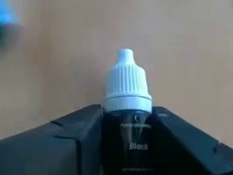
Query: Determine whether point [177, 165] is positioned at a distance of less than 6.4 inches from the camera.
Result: Yes.
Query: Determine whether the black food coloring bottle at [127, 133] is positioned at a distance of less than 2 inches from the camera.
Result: No.
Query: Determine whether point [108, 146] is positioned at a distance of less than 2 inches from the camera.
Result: No.
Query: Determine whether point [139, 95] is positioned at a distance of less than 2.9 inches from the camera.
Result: No.
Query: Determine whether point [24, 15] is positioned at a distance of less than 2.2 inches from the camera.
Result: No.
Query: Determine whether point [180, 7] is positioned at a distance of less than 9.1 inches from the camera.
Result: Yes.
